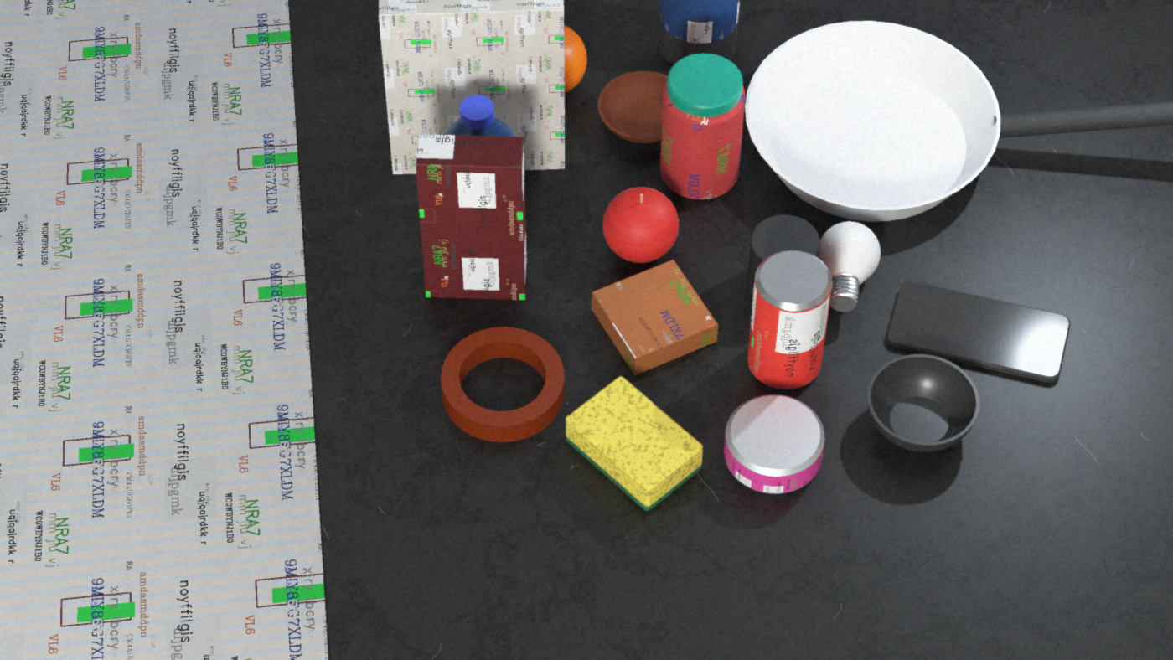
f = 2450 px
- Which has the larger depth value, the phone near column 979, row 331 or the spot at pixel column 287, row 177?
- The spot at pixel column 287, row 177.
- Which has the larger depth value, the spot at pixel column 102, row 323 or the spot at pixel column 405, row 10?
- The spot at pixel column 102, row 323.
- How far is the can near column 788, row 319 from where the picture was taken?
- 2.08 m.
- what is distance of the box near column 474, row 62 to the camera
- 2.20 m.
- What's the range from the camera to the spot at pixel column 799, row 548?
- 2.07 m.
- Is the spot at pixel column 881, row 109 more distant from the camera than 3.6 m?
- No.
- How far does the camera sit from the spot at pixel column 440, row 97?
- 2.24 m.
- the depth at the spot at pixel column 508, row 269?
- 2.19 m.
